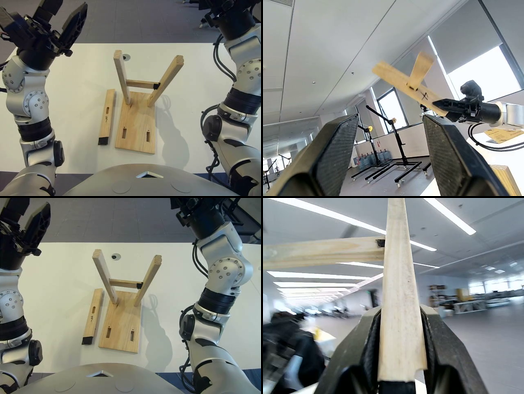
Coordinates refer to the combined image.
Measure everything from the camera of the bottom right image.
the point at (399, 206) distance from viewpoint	4.8 inches
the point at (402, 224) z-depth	4.4 inches
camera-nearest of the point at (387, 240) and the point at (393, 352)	the point at (393, 352)
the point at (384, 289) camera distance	3.2 inches
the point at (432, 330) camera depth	2.5 inches
